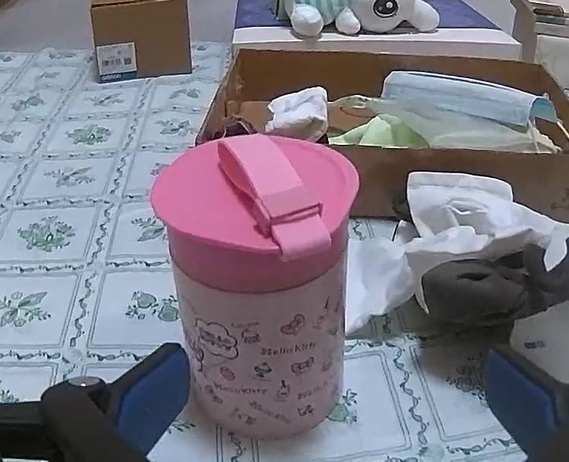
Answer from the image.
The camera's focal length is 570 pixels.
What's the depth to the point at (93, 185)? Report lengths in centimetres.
Approximately 48.8 cm
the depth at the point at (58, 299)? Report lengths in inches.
Approximately 14.7 in
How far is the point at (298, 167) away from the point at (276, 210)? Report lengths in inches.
Approximately 1.9 in
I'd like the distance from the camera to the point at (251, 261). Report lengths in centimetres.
Approximately 22.4 cm
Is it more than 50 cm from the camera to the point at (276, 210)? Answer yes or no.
No
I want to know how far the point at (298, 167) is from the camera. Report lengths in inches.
Approximately 10.2 in
